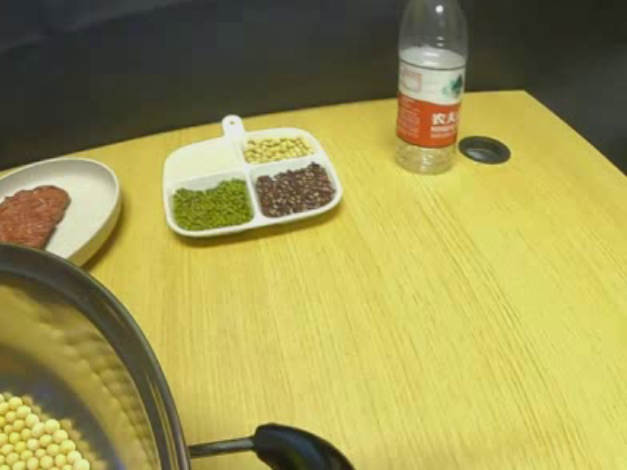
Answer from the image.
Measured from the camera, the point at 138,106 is 56 centimetres away.
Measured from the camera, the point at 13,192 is 48 centimetres away.
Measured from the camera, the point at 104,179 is 48 centimetres away.
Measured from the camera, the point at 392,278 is 39 centimetres away.
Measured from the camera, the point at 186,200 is 46 centimetres away.
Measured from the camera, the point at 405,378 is 31 centimetres away.
